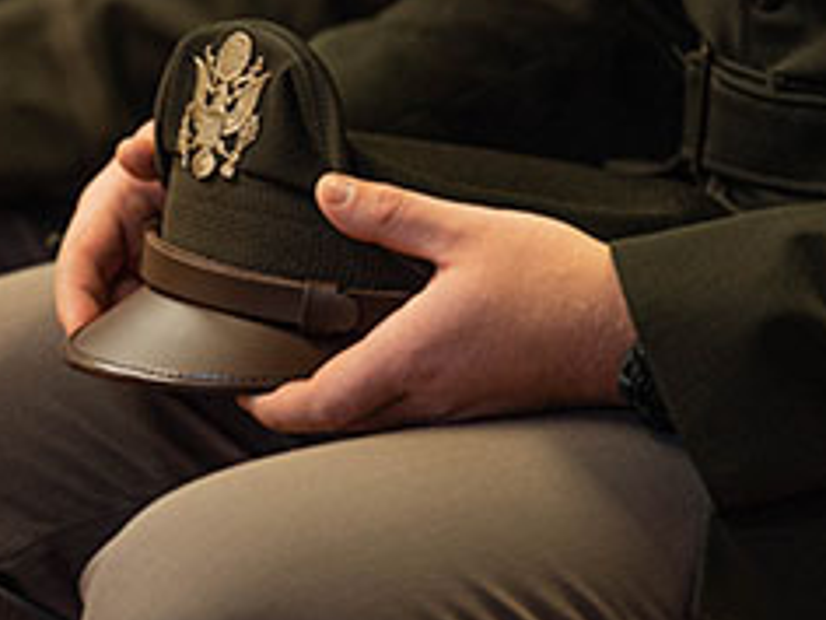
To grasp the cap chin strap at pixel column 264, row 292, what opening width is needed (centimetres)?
My estimate is 2.0 cm.

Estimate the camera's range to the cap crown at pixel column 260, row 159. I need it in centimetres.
Approximately 146.3 cm.

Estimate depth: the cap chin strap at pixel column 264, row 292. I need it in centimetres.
It's about 144.9 cm away.

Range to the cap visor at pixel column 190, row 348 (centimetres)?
The camera is 144.7 cm from the cap visor at pixel column 190, row 348.

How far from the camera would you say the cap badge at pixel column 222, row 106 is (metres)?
The cap badge at pixel column 222, row 106 sits about 1.487 m away.

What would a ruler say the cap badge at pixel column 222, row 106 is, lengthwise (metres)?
Roughly 0.065 m at its longest.

